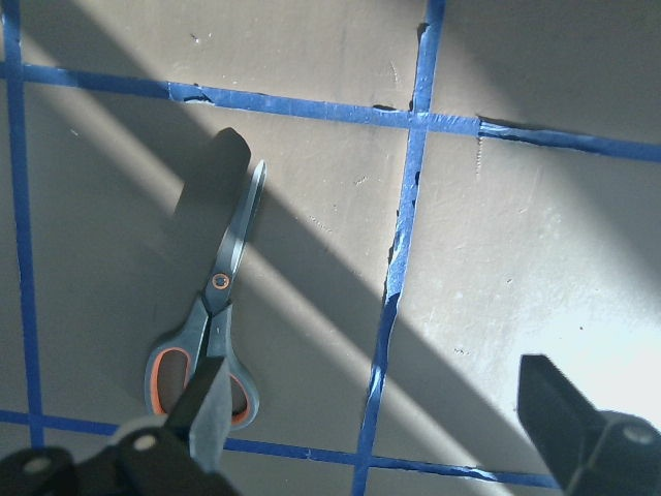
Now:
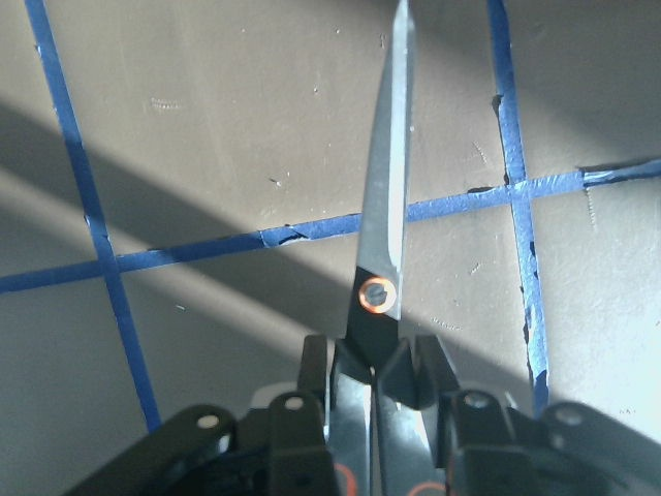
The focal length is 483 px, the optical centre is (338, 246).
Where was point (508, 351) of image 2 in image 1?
[370, 266]
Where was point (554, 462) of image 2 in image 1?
on the gripper
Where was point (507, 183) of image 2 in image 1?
[411, 109]
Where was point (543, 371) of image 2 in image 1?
[397, 293]
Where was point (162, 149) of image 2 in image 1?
out of view
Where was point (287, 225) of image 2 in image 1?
[196, 85]
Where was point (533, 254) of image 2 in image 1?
[416, 184]
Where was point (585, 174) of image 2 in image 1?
[482, 123]
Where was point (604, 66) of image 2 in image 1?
[529, 26]
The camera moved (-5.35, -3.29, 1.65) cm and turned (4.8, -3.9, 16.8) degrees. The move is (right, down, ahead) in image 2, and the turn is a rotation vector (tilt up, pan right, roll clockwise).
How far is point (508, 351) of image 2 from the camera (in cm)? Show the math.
Same point in image 1: (370, 266)
Lens distortion: small
With the camera's turn undone = (370, 266) rotated by (-4.8, 3.9, -16.8) degrees = (414, 291)
Parallax in x = 414 − 508 = -94 px
Pixels from centre = 414 − 338 = 76 px
Depth = (focal length × move right − pixels from centre × move ahead) / parallax = (483 × (-5.35) − 76 × 1.65) / (-94) = (-2584.05 − 125.4) / (-94) = -2709.45 / (-94) = 28.8 cm
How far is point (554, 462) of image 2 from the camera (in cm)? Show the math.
Same point in image 1: it moves with the camera, so can't triangulate
Estimated depth ≈ 9.9 cm
